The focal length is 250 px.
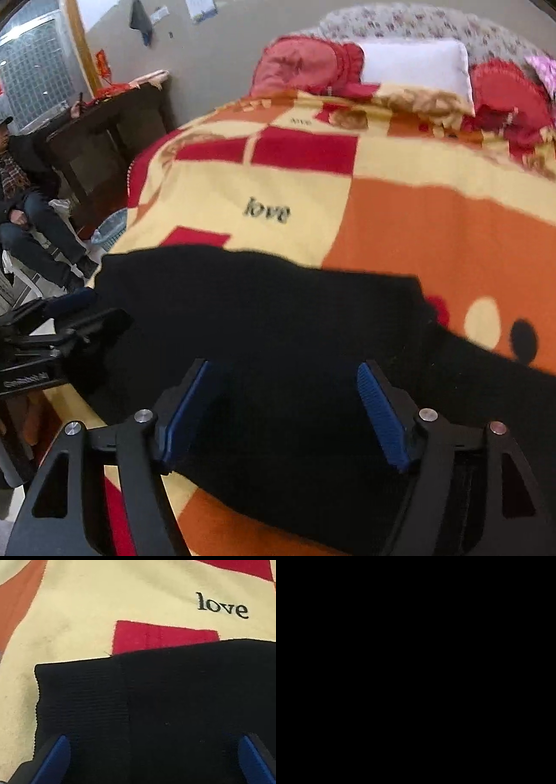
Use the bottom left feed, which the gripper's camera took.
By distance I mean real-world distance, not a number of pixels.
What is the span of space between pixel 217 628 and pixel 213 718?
0.370ft

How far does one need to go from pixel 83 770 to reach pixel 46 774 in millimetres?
22

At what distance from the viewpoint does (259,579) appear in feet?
0.828

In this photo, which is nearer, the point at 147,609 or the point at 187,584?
the point at 147,609

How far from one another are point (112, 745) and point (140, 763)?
0.052 ft

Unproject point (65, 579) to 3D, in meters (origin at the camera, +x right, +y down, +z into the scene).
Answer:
(-0.070, -0.088, 0.224)

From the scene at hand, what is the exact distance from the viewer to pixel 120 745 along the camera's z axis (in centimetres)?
11.3

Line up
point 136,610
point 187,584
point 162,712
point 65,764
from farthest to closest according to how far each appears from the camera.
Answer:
point 187,584, point 136,610, point 162,712, point 65,764

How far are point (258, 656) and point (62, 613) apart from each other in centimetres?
15.6

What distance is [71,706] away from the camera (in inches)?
4.82

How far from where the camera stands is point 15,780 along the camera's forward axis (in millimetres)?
78

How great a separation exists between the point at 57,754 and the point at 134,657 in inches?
2.77

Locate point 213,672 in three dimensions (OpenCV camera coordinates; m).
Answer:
(0.043, 0.000, 0.140)

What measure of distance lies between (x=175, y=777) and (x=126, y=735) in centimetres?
3.0

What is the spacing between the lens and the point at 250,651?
0.149m

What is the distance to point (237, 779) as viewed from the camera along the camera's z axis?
0.339 feet

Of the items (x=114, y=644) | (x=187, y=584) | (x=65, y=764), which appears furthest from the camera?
(x=187, y=584)

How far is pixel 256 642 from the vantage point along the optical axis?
155 millimetres

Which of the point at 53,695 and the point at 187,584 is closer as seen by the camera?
the point at 53,695

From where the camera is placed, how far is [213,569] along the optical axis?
0.249 m

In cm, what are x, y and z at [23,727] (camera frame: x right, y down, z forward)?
(-6.5, 3.2, 13.1)

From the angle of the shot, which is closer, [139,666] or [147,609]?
[139,666]

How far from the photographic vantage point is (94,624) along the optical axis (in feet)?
0.657
